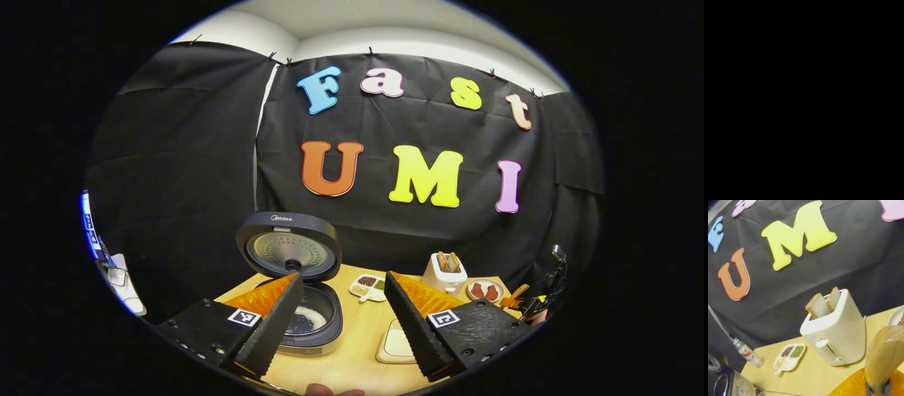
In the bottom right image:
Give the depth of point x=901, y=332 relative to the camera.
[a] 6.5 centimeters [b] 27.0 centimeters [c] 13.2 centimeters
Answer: [a] 6.5 centimeters
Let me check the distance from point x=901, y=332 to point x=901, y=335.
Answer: 0.3 centimeters
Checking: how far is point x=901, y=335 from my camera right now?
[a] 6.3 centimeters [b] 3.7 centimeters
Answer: [a] 6.3 centimeters
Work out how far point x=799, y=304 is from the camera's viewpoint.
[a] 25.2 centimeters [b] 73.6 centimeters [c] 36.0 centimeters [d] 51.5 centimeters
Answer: [b] 73.6 centimeters
